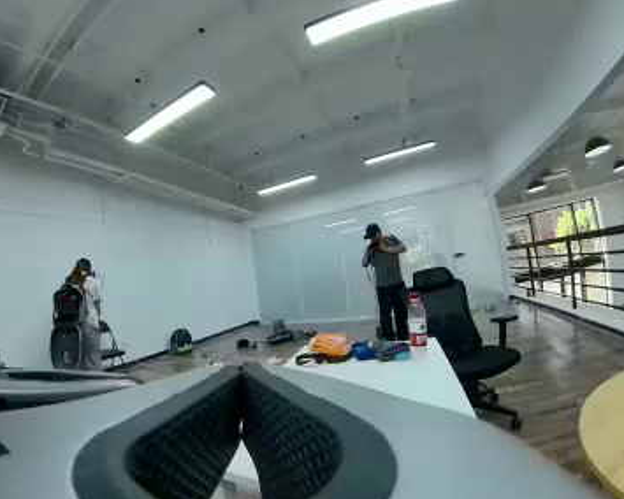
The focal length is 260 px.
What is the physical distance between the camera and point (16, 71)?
1306 mm

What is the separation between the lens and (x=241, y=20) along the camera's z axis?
2.246 metres

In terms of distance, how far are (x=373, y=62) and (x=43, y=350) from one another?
234.84 inches

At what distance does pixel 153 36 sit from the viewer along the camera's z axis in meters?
2.021

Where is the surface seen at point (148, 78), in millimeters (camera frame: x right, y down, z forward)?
(-1979, -2224, 2568)

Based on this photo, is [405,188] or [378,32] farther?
[405,188]

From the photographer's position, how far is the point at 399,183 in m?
5.895

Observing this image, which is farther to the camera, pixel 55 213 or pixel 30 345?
pixel 55 213

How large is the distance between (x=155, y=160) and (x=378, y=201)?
4662 mm

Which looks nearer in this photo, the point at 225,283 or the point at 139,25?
the point at 139,25

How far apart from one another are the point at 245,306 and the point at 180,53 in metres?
5.339

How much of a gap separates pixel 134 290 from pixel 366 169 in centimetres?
542.3

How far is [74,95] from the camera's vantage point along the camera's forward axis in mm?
2249

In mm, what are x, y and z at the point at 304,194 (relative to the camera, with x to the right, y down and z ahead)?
(-150, -1360, 6514)

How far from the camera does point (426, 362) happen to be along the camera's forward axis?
2.986 ft

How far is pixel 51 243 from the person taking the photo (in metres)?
2.395

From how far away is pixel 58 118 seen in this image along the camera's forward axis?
1.784 meters

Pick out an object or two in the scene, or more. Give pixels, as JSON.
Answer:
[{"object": "glass wall", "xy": [343, 273]}]
